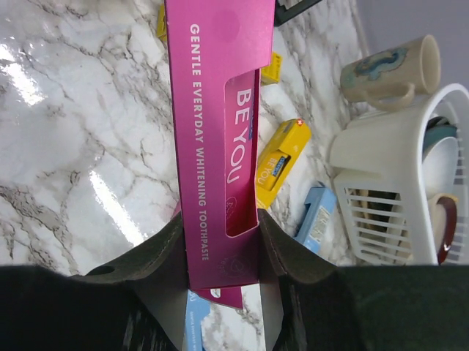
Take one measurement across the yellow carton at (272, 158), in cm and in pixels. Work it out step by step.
Actual span ≈ 4.6 cm
Edges: (262, 152), (290, 169)
Span in the image = √((290 - 262)² + (169 - 152)²) = 33 px
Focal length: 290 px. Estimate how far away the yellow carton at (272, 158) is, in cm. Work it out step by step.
Depth = focal length · actual span / span in the image = 290 · 4.6 / 33 = 40.4 cm
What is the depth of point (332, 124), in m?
0.53
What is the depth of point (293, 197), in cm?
46.4
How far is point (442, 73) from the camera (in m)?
0.56
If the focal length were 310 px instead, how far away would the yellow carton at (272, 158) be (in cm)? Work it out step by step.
Depth = focal length · actual span / span in the image = 310 · 4.6 / 33 = 43.2 cm
